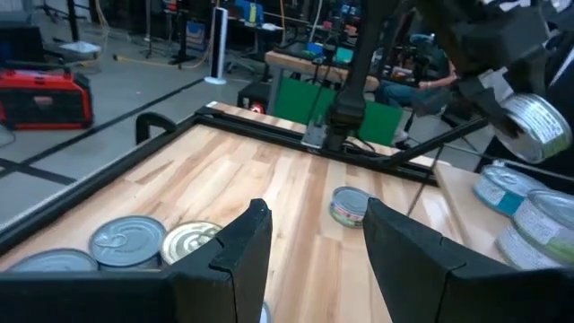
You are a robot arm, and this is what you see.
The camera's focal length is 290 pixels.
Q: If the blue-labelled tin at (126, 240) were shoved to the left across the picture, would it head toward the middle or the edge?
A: The edge
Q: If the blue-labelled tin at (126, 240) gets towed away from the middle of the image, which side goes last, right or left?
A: Right
